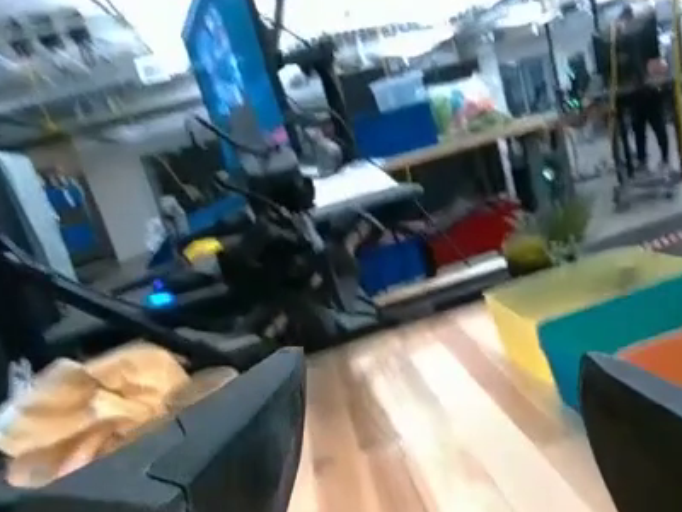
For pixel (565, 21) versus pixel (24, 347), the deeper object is pixel (565, 21).
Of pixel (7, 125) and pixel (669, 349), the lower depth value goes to pixel (669, 349).
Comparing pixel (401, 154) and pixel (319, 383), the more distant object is pixel (401, 154).
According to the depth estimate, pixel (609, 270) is sixty-three centimetres from the camera.
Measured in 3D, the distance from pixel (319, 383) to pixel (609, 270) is thirty-six centimetres.
